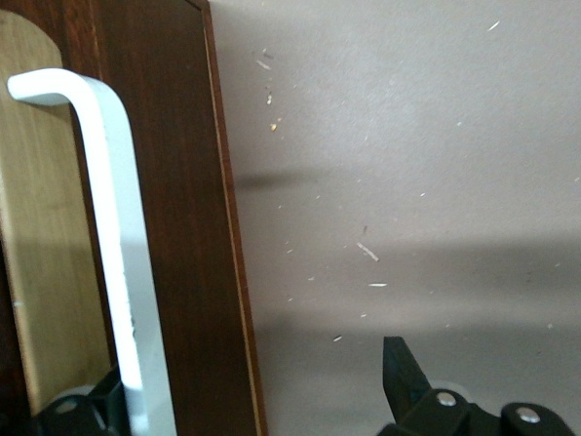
**Question:** So is the white handle left of the fingers, or right of them?
**Answer:** My answer: left.

**Question:** Tell me the up/down offset of the white handle relative to the end effector's line of sight in the wrist image. Answer in mm.
**Answer:** That's 103mm up, gripper frame.

